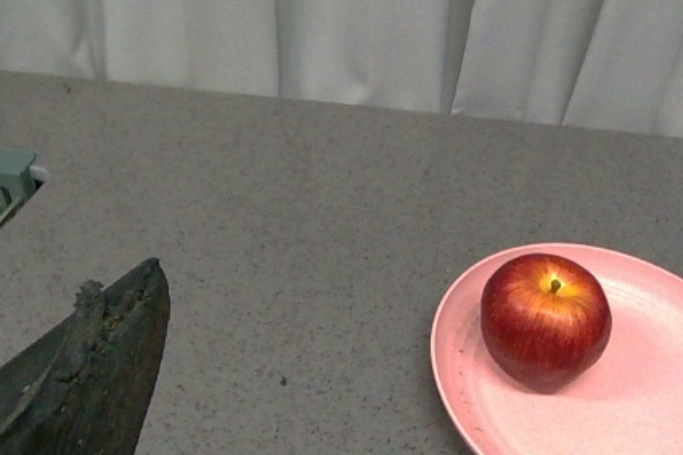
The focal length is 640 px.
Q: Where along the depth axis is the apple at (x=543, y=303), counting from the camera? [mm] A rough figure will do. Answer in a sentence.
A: The distance between the lens and the apple at (x=543, y=303) is 384 mm.
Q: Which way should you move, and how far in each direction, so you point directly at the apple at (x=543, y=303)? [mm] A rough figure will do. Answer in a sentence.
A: Relative to where the gripper currently aims, the apple at (x=543, y=303) lies 95 mm right and 195 mm down.
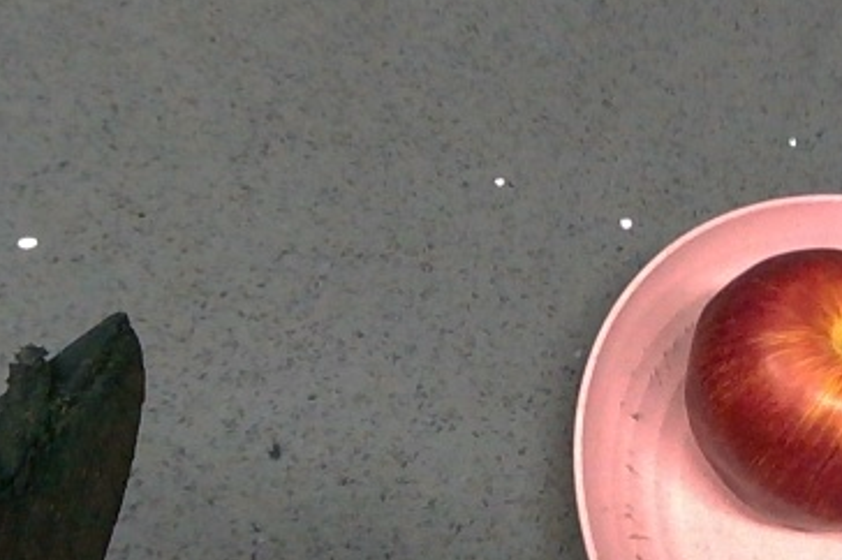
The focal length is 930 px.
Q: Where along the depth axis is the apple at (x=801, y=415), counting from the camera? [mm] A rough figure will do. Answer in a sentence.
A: The distance between the lens and the apple at (x=801, y=415) is 241 mm.
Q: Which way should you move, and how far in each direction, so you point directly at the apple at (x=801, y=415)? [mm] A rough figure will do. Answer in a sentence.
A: Relative to where the gripper currently aims, the apple at (x=801, y=415) lies 87 mm right and 105 mm down.
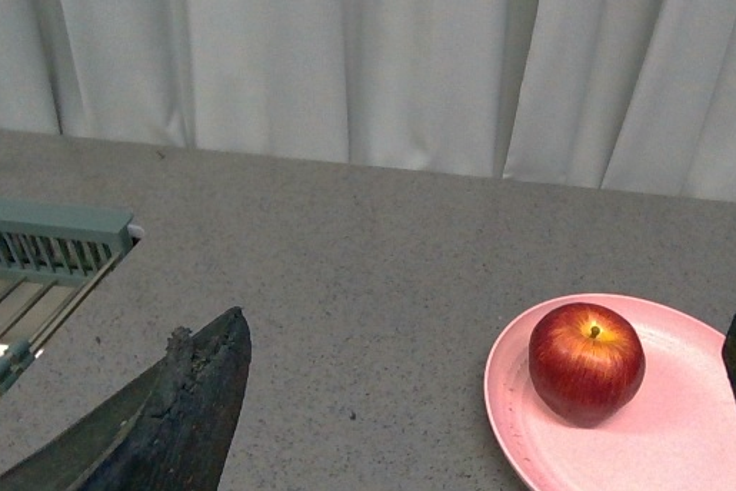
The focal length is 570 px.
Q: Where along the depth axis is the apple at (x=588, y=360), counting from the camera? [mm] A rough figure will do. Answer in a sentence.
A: The distance between the lens and the apple at (x=588, y=360) is 379 mm.
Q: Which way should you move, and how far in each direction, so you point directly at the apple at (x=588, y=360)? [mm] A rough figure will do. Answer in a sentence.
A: Relative to where the gripper currently aims, the apple at (x=588, y=360) lies 96 mm right and 199 mm down.
